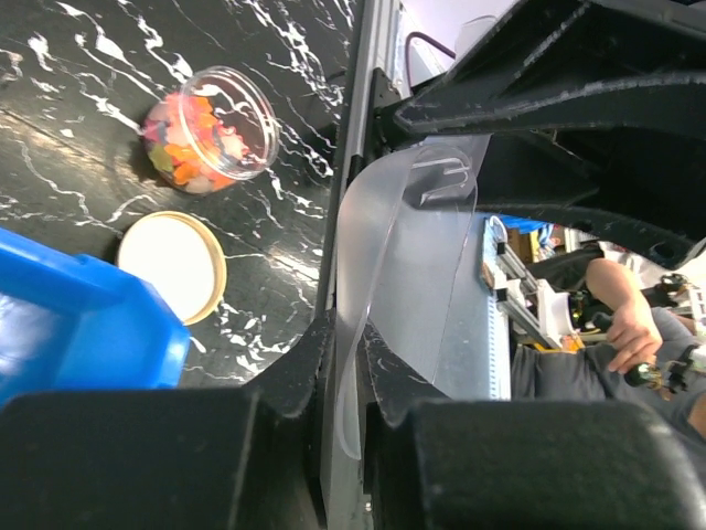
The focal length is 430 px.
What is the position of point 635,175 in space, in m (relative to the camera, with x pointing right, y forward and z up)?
(0.118, 0.179, 0.039)

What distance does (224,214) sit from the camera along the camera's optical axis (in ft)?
1.232

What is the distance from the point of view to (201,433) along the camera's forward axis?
3.0 cm

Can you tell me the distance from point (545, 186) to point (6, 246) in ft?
0.807

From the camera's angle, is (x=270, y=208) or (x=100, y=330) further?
(x=270, y=208)

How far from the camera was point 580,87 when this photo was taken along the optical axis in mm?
149

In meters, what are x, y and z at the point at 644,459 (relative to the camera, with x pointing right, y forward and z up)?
(0.020, 0.029, -0.013)

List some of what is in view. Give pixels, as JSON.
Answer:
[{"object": "clear plastic scoop", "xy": [402, 277]}]

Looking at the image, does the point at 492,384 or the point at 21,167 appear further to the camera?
the point at 492,384

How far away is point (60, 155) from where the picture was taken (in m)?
0.275

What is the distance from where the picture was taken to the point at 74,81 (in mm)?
289

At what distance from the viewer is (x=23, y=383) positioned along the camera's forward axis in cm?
23.8

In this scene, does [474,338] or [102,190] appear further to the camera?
[474,338]

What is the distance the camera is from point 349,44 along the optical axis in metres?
0.595

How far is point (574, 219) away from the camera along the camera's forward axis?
187 mm

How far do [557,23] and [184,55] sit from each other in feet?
1.024

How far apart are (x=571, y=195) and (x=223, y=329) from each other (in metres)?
0.278

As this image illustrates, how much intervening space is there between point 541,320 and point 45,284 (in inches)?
42.74
